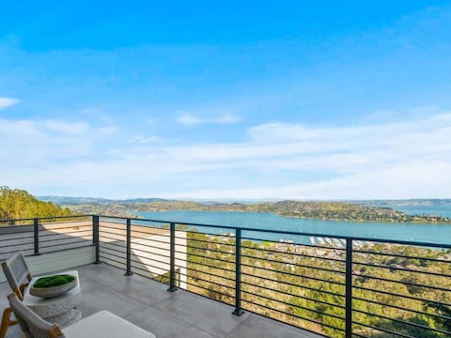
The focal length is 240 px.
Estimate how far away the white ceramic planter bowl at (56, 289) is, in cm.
199.2
